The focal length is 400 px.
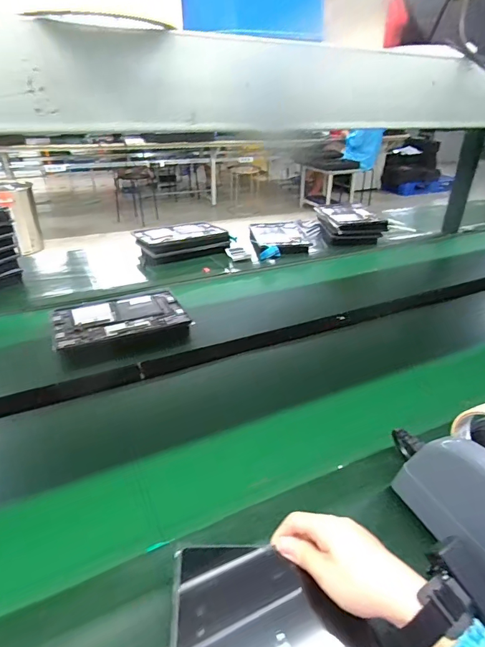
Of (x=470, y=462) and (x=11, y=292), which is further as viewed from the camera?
(x=11, y=292)

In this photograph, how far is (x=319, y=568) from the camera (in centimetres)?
35.0

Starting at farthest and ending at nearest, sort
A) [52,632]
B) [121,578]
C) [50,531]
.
1. [50,531]
2. [121,578]
3. [52,632]

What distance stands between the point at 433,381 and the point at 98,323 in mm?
858

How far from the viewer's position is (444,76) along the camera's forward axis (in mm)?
335

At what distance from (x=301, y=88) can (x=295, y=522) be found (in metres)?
0.43

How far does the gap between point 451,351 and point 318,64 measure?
0.86 m

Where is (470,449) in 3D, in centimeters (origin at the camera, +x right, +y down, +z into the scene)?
(23.0, 12.7, 40.3)

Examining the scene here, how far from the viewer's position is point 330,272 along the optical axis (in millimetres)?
1378

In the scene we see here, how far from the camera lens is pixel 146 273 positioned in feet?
3.78

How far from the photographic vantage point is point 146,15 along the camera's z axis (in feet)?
0.73

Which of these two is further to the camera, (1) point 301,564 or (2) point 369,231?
(2) point 369,231

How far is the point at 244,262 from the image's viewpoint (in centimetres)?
114.7

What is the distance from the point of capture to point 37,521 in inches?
24.37

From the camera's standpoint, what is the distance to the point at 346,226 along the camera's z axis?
4.212ft

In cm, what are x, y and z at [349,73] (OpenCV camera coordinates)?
(10.0, -23.3, 37.9)

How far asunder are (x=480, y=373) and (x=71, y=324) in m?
0.95

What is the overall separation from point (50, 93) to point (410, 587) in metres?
0.42

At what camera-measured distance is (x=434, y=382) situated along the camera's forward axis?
1072mm

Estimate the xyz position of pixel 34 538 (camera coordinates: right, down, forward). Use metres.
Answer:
(-0.315, 0.325, 0.609)

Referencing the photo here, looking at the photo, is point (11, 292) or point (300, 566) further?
point (11, 292)

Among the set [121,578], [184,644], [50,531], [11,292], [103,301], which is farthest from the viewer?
[11,292]

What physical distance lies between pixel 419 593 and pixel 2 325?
2.622ft
